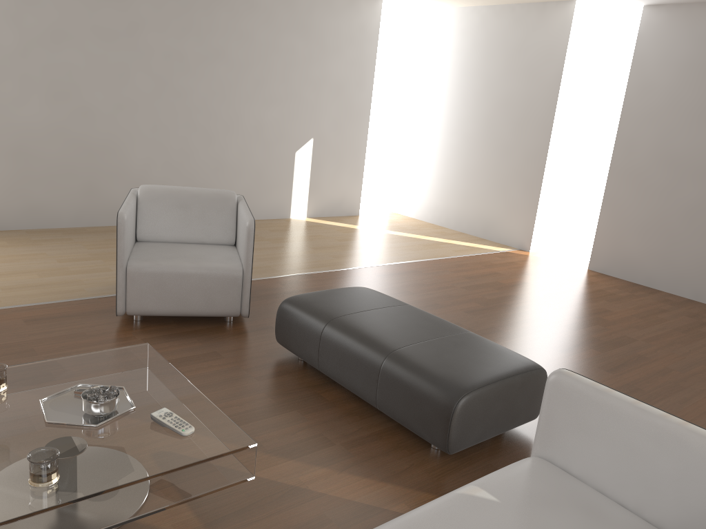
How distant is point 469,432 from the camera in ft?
8.11

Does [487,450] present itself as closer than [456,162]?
Yes

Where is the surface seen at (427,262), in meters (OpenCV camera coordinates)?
(0.70, -0.02, 5.75)

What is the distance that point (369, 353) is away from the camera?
2743 mm

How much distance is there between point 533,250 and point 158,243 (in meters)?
4.31

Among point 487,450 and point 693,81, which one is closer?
point 487,450

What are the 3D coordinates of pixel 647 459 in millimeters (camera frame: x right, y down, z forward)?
(792, 525, 1643)

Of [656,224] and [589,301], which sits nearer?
[589,301]

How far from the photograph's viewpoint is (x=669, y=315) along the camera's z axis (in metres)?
4.91

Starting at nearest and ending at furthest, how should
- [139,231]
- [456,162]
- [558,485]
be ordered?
1. [558,485]
2. [139,231]
3. [456,162]

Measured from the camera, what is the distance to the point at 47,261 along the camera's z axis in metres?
4.54

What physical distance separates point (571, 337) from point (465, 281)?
127cm

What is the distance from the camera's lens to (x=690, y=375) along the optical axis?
3709 mm

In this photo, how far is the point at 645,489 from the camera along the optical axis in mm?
1655

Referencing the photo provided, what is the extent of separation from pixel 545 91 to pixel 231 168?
3.40 m

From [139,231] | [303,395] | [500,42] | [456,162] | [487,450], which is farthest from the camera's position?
[456,162]

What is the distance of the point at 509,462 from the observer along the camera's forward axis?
2544mm

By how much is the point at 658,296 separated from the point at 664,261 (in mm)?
383

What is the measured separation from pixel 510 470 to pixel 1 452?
1472mm

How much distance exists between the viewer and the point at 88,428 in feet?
6.30

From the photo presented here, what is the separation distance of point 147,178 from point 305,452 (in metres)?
4.23

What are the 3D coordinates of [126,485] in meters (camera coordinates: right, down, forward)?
(-0.62, 0.61, 1.68)

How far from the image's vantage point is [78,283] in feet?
13.6
